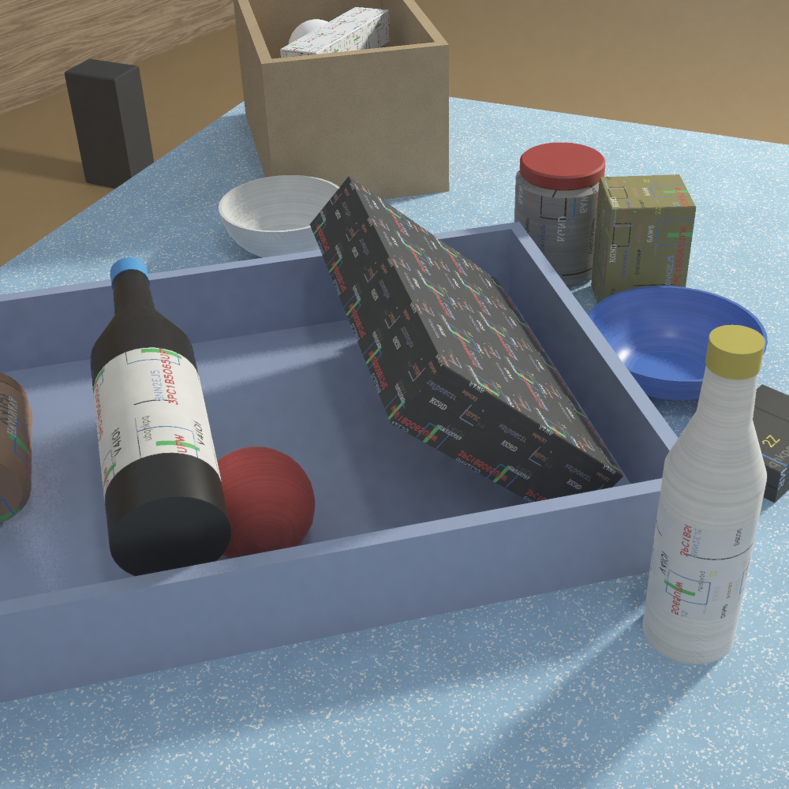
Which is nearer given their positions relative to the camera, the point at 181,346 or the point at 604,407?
the point at 181,346

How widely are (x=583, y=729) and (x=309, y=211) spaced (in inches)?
27.96

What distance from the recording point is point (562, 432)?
82.3 cm

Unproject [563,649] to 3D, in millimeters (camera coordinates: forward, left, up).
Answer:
(769, -112, -168)

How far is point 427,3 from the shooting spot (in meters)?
4.593

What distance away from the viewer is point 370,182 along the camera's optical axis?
51.50 inches

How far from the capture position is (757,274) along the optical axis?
116.2cm

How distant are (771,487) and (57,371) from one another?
2.031ft

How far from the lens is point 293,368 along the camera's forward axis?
1044mm

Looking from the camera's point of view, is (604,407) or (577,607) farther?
(604,407)

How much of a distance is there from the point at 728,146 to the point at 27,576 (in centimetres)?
98.4

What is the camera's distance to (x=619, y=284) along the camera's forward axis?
3.533ft

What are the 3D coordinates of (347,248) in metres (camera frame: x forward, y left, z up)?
(0.929, 0.037, 0.117)

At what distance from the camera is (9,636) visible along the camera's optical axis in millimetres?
717

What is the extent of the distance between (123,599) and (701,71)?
360.8cm

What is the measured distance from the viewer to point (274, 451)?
821mm

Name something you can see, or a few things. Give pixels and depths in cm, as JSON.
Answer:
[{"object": "box", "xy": [455, 353], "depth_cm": 79.0}, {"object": "jar", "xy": [561, 204], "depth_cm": 109.4}]

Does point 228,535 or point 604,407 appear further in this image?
point 604,407
